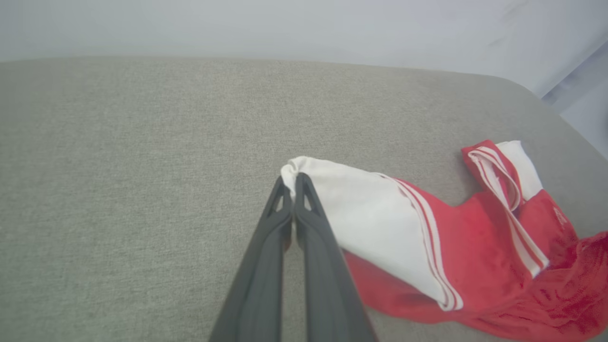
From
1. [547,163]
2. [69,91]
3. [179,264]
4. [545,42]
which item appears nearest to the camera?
[179,264]

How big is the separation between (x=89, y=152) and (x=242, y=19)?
378 mm

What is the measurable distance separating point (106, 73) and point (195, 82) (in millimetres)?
116

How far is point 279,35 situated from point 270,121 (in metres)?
0.317

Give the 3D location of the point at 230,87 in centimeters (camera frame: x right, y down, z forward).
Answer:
(-9.6, -10.3, 30.9)

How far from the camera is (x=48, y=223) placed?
171 mm

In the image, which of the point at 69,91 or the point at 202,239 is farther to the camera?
the point at 69,91

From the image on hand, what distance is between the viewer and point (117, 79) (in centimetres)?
28.6

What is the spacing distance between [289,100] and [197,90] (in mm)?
118

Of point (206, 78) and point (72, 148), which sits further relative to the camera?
point (206, 78)

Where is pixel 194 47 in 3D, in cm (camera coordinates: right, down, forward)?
(-22.3, -24.3, 47.7)

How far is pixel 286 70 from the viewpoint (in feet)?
1.190

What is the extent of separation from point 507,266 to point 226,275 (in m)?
0.239

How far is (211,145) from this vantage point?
0.241 metres

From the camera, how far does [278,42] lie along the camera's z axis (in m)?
0.508

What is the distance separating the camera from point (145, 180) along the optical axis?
20.6 centimetres

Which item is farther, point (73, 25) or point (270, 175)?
point (73, 25)

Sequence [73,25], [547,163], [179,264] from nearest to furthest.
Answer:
[179,264]
[547,163]
[73,25]

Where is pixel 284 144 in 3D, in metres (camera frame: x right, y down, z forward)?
(-0.020, -0.022, 0.258)

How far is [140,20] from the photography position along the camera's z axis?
0.416 metres

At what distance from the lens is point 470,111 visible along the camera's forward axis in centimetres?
38.1

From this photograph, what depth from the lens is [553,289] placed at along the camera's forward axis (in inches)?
7.64

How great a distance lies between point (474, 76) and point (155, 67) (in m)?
0.607
